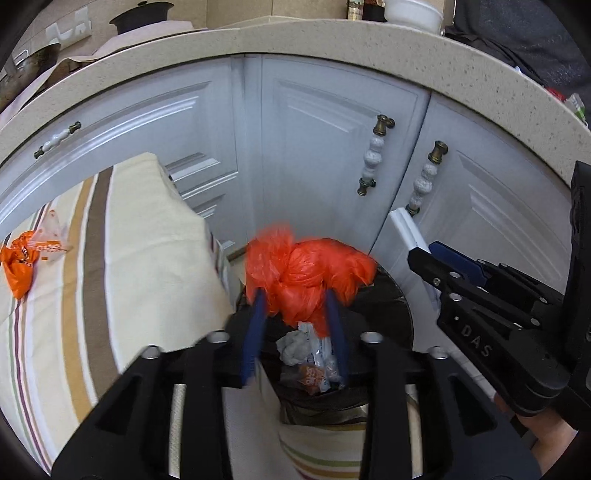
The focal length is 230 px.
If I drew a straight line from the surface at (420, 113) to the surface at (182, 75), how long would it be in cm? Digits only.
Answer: 42.0
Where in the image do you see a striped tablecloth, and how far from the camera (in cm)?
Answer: (110, 277), 13.8 centimetres
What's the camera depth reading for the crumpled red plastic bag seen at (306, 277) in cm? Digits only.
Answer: 11.3
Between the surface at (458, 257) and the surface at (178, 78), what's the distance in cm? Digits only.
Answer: 51.2
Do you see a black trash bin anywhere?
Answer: Yes.
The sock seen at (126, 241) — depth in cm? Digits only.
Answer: Sock not found.
